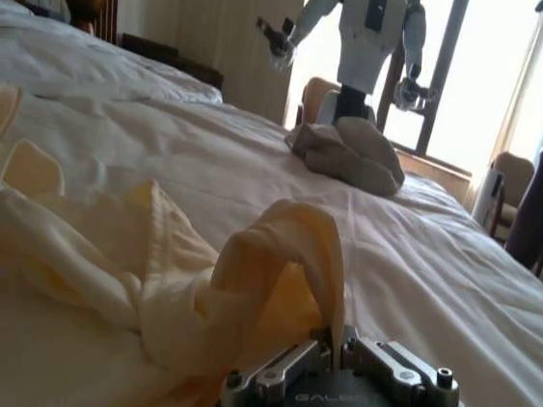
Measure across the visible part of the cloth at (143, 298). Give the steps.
Actual size ≈ 20.5 cm
Opposite edges: (9, 298), (341, 298)
Size in the image = 341 − 9 = 332 px
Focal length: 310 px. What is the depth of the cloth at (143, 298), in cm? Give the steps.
Distance = focal length × actual size ÷ size in the image = 310 × 20.5 ÷ 332 = 19.1 cm
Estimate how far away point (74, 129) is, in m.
0.474
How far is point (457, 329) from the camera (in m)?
0.334
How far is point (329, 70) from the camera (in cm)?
364.3
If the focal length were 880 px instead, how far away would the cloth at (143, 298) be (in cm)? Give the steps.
Distance = focal length × actual size ÷ size in the image = 880 × 20.5 ÷ 332 = 54.3 cm
